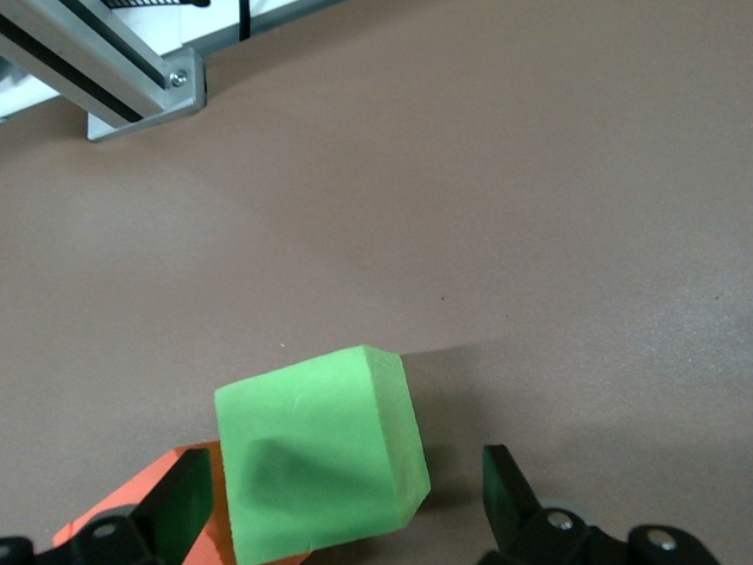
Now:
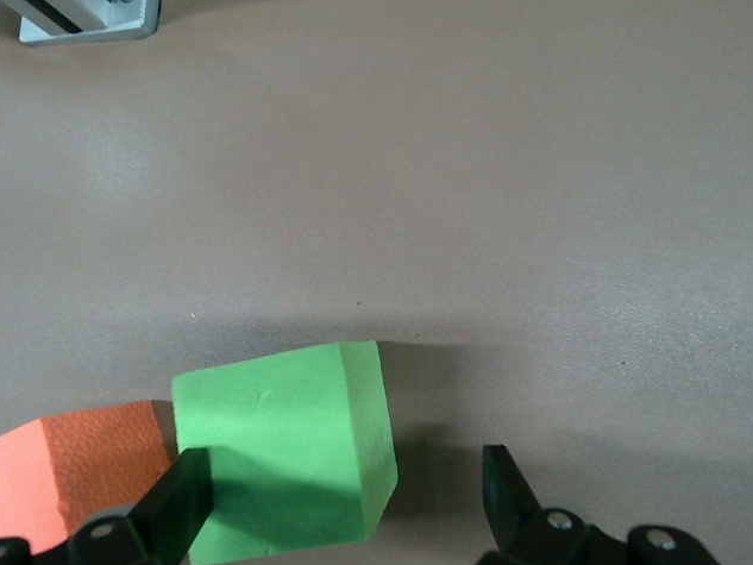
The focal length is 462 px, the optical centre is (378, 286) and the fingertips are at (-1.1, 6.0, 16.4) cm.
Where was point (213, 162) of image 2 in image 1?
[276, 203]
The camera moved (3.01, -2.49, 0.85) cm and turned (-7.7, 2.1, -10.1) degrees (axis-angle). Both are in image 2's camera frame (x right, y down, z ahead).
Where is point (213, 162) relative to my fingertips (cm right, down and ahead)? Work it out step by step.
Match in image 1: (276, 203)
Lens distortion: small
Without the rotation = (276, 203) rotated by (7.7, -2.1, 10.1) degrees = (277, 117)
Shift in x = 277 − 213 = 64 px
Pixels from centre = 277 − 378 = -101 px
Depth = (focal length × move right − pixels from centre × move ahead) / shift = (462 × 3.01 − (-101) × 0.85) / 64 = (1390.62 − (-85.85)) / 64 = 1476.47 / 64 = 23.1 cm
Right of the camera = (x − centre x) × depth / focal length = (213 − 378) × 23.1 / 462 = -8.3 cm
Down from the camera = (y − centre y) × depth / focal length = (162 − 286) × 23.1 / 462 = -6.2 cm
Offset = (right, down, depth) − fingertips = (-8.3, -6.2, 23.1) − (-1.1, 6.0, 16.4) = (-7.2, -12.2, 6.7) cm
Would closing now pinch that exact spot? no
